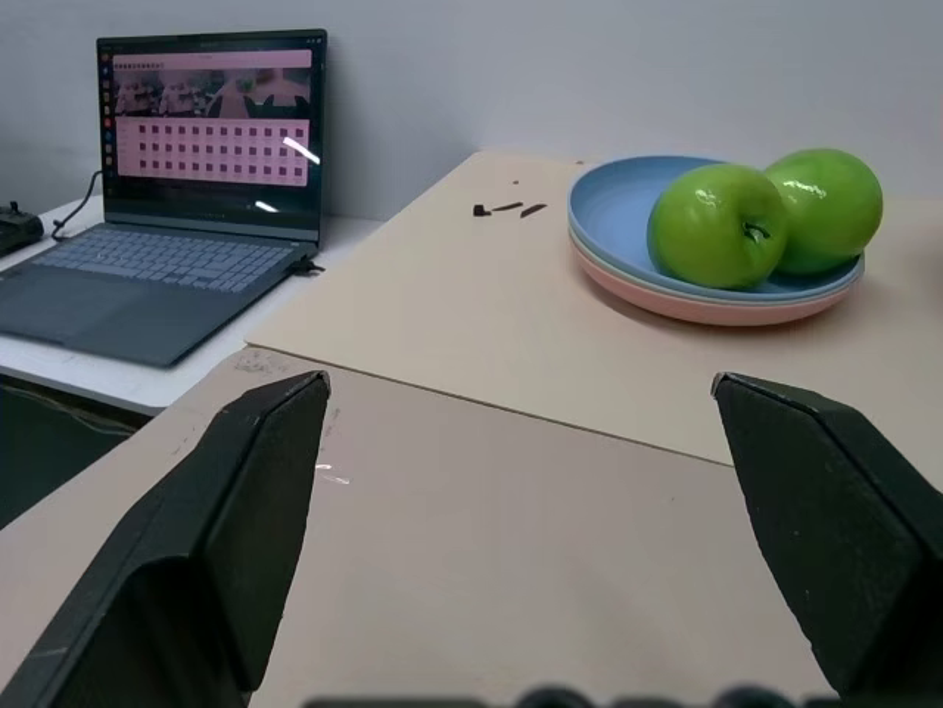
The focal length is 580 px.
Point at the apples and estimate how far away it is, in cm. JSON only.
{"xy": [761, 219], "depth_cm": 31.4}
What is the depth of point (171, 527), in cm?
6.1
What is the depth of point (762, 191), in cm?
31.0
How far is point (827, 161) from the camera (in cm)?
33.0
